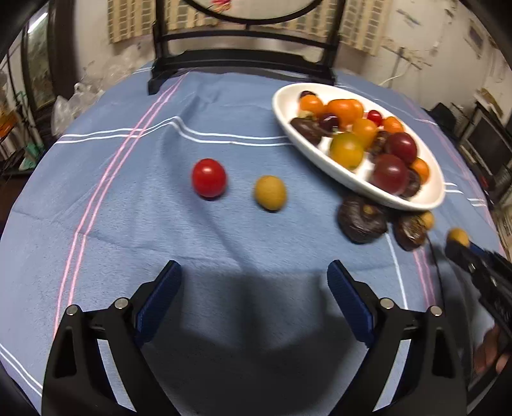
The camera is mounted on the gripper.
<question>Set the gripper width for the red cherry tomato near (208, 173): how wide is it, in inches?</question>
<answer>1.1 in</answer>
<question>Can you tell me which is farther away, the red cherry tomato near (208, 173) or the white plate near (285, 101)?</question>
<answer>The white plate</answer>
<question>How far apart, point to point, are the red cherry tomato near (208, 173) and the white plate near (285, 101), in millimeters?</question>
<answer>157 mm</answer>
